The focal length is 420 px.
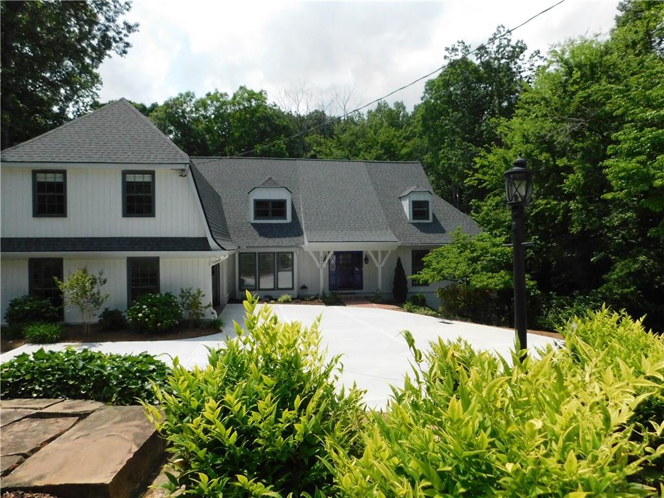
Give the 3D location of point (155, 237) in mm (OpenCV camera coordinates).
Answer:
(-5622, -361, 13266)

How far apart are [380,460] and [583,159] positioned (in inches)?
655

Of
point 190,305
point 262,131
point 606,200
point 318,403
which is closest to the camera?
point 318,403

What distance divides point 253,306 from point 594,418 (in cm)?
244

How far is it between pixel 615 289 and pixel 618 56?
8737 mm

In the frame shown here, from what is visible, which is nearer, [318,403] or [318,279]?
[318,403]

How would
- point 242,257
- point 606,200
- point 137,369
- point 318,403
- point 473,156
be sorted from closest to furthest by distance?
point 318,403 < point 137,369 < point 606,200 < point 242,257 < point 473,156

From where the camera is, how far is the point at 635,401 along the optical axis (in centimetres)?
193

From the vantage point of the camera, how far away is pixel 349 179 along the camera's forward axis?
2275 cm

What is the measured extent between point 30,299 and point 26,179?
3.69m

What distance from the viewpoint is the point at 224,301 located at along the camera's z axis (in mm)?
17469

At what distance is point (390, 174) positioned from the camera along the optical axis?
23.7m

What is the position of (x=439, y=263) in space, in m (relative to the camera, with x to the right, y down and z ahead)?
(4.18, 0.56, 16.12)

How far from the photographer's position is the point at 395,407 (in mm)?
2293

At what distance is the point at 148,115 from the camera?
39.3m

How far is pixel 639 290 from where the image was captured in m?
14.1

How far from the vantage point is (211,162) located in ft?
74.1

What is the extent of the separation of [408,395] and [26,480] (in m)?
2.97

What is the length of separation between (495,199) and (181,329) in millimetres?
13720

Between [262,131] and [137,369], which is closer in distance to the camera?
[137,369]

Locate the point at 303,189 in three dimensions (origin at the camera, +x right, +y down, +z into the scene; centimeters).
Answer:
(-150, -308, 2164)

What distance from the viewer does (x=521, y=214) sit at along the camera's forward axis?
566 cm

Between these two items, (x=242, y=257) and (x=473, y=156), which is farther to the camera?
(x=473, y=156)
